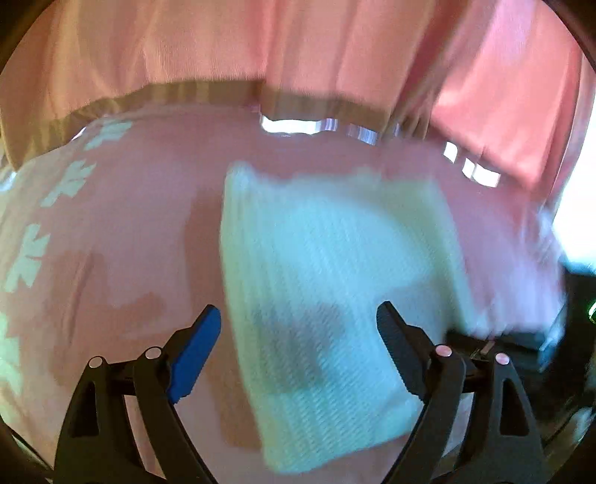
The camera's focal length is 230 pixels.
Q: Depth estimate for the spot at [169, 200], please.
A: 23.2 cm.
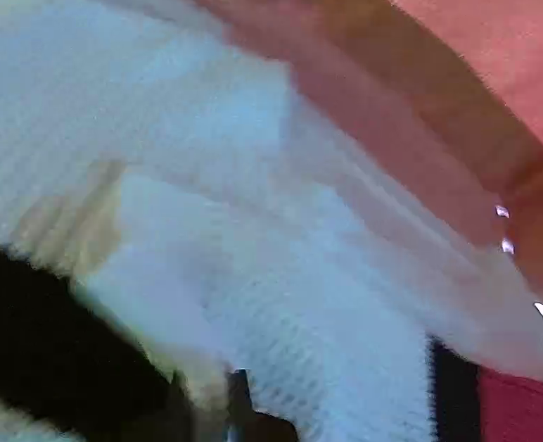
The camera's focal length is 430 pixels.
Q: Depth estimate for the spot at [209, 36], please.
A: 23.3 cm.
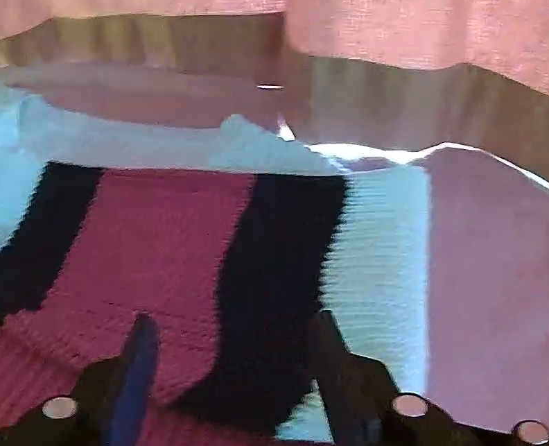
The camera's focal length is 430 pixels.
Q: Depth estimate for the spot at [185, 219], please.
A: 23.9 cm.
